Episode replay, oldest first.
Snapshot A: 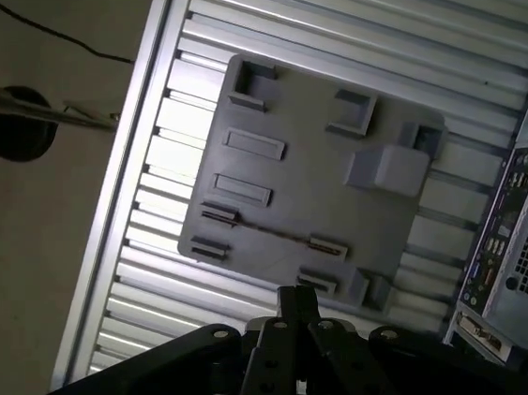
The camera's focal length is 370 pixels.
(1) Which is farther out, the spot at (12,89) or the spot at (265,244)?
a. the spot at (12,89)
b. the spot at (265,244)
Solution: a
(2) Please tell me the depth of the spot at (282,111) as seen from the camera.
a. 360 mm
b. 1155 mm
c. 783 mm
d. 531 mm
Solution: a
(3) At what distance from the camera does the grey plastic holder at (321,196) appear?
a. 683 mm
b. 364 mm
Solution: b
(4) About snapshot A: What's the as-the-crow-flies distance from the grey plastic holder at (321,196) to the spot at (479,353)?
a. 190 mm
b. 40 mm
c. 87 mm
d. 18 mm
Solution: a
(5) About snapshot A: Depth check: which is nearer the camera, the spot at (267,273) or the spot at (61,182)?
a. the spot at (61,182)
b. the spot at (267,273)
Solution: b
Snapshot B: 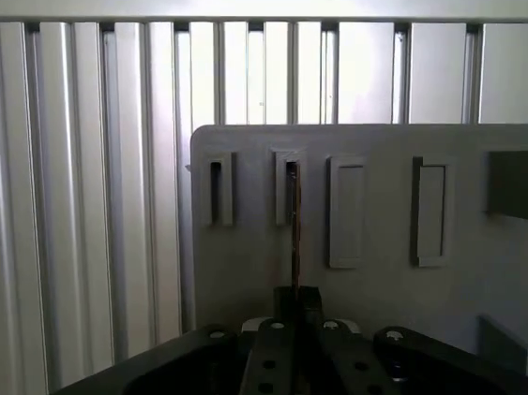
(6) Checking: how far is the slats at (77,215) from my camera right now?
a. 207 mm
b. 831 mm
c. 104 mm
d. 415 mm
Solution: a
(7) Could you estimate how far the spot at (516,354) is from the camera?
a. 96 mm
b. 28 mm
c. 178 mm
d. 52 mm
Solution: c
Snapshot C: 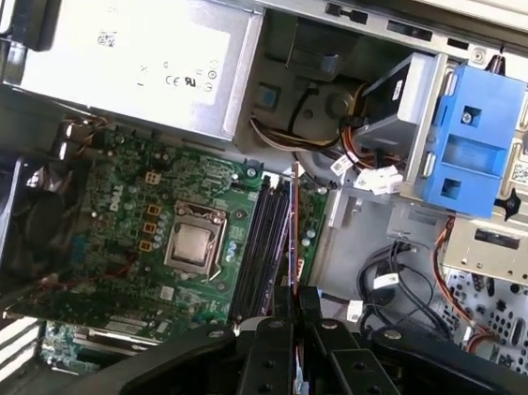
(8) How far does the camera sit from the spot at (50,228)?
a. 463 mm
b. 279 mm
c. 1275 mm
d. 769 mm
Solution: b
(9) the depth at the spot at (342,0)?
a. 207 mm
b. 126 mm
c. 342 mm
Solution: a
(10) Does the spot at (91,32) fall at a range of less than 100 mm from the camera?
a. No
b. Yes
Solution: a
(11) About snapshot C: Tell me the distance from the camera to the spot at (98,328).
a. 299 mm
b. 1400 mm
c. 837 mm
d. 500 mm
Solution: a
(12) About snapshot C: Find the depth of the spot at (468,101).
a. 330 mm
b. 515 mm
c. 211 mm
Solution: c
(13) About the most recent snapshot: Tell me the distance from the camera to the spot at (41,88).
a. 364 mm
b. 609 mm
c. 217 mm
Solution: c
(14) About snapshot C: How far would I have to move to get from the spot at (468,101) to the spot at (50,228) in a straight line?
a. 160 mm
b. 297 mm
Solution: b
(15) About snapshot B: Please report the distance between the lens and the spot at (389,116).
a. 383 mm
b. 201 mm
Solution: b
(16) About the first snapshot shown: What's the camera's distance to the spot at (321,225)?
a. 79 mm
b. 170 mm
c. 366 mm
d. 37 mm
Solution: c
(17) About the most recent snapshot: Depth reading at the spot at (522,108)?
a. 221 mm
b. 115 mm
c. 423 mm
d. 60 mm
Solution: a
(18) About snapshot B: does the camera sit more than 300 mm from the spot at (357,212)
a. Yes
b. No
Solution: b
